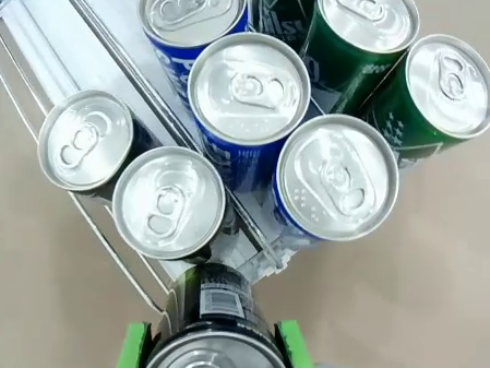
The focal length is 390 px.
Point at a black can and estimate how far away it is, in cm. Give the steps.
Position in the image: (91, 135)
Edges: (55, 185), (125, 105)
Size in the image = sqrt((125 - 55)^2 + (185 - 105)^2) = 106 px
Physical size ≈ 5.2 cm
Depth = focal length * physical size / size in the image = 390 * 5.2 / 106 = 19.1 cm
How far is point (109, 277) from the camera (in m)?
0.309
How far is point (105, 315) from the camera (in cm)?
30.8
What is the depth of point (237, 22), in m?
0.163
